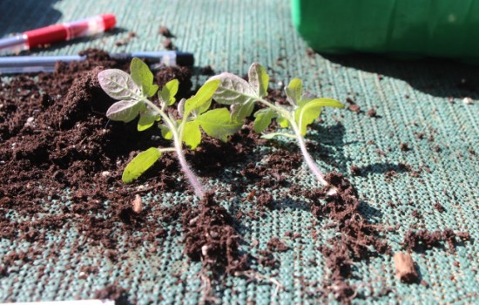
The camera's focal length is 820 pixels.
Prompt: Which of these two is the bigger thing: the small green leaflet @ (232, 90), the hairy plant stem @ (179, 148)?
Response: hairy plant stem

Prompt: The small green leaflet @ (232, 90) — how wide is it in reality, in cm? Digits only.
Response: 1.3

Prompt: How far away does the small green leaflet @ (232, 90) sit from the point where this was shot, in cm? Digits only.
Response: 36.8

